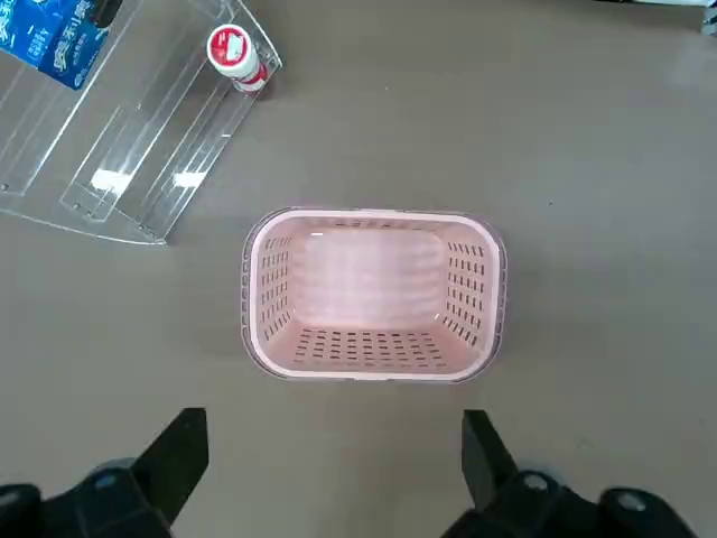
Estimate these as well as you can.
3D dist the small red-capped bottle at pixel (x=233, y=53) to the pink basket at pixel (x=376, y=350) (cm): 41.3
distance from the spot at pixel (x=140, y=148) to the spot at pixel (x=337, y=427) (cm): 51.7
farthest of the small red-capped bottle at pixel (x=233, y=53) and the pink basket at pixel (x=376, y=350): pink basket
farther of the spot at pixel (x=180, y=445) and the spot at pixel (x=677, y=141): spot at pixel (x=677, y=141)
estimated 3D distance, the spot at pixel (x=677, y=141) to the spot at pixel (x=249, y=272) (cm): 66.4
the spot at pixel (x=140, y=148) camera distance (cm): 62.7
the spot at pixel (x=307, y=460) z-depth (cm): 69.9
